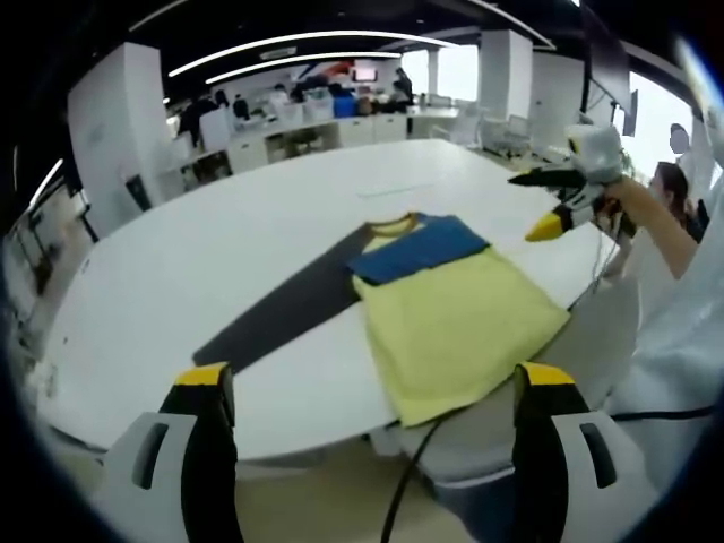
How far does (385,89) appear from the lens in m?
5.98

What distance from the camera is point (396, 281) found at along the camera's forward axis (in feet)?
1.42

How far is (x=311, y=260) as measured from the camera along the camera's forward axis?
0.49 m

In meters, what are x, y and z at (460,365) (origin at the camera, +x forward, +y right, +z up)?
(0.304, 0.127, -0.145)

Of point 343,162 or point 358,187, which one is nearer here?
point 358,187

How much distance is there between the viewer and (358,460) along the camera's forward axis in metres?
0.22

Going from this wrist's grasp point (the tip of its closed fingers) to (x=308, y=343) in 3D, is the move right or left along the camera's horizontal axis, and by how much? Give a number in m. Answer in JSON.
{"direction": "left", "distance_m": 0.095}

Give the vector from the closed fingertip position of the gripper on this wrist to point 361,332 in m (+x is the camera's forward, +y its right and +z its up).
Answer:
(0.238, -0.013, -0.054)

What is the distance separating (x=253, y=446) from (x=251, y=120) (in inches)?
244.07

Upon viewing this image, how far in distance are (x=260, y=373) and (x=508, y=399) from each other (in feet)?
1.19

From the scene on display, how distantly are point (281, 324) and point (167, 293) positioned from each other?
348 mm

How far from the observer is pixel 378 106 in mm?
2309

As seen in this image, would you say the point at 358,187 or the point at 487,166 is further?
the point at 487,166

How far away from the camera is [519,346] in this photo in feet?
1.04

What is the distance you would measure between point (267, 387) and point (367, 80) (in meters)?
5.69

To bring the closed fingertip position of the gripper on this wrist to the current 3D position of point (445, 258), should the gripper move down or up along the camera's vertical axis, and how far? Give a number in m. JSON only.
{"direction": "up", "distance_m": 0.063}

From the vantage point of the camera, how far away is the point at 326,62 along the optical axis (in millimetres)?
5427

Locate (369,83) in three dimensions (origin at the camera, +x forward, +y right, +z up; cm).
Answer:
(476.4, -6.0, 454.1)

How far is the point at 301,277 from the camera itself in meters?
0.45

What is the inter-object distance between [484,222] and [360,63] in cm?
800.1

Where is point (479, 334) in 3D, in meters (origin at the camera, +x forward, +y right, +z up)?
(0.342, 0.169, -0.110)

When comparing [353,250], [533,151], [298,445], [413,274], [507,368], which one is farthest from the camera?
[533,151]

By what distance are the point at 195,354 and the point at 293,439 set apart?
23.6 cm

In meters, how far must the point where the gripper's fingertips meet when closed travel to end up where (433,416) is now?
0.20

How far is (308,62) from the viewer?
5253mm

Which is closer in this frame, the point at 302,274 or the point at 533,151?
the point at 302,274

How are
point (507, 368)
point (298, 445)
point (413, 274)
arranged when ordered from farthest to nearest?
point (413, 274) > point (507, 368) > point (298, 445)
